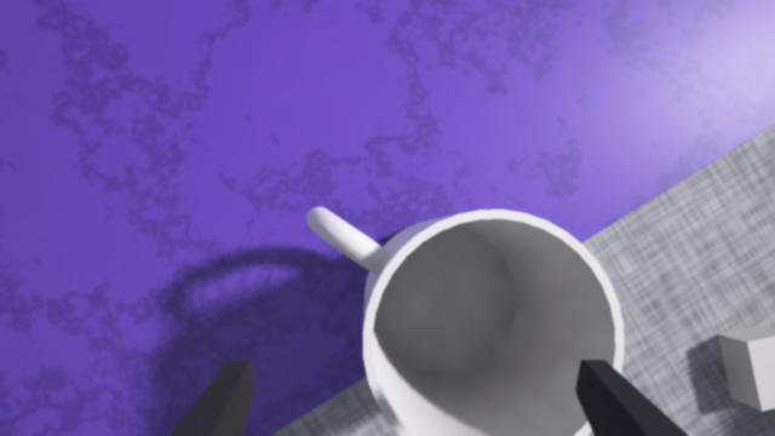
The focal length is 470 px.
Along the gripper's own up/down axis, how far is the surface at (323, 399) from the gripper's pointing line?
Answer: down by 110 millimeters
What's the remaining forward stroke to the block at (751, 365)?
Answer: about 106 millimeters
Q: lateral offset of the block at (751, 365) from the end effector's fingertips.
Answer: right by 186 millimeters
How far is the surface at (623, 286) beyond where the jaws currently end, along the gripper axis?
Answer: about 140 millimeters
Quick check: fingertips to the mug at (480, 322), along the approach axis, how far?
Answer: about 127 millimeters
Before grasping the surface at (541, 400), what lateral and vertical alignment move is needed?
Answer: right by 55 millimeters, down by 57 millimeters
